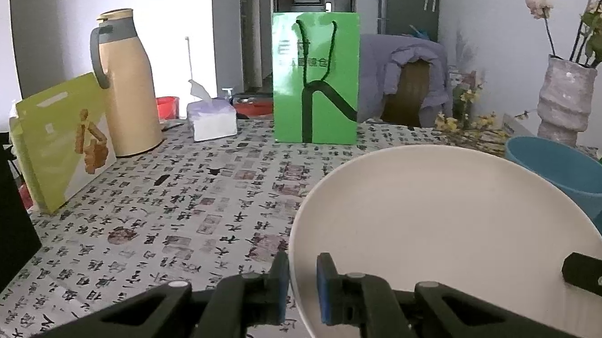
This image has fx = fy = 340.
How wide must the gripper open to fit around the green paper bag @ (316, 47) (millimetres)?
173 millimetres
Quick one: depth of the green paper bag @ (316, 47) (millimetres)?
633 millimetres
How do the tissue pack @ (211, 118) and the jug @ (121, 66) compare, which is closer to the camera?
the jug
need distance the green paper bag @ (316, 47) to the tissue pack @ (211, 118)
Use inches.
11.0 inches
